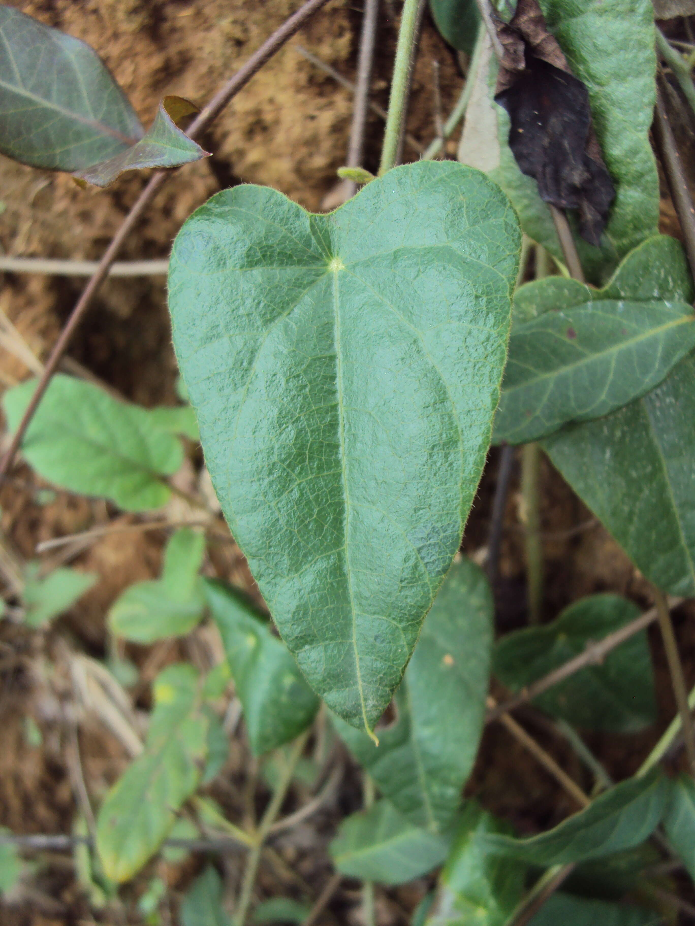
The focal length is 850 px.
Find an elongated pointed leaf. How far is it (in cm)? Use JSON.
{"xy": [346, 402], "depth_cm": 14.6}
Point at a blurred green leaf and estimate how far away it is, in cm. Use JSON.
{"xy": [436, 706], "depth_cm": 20.9}
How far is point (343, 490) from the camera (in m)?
0.143
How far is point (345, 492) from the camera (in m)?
0.143
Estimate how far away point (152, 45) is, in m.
0.215
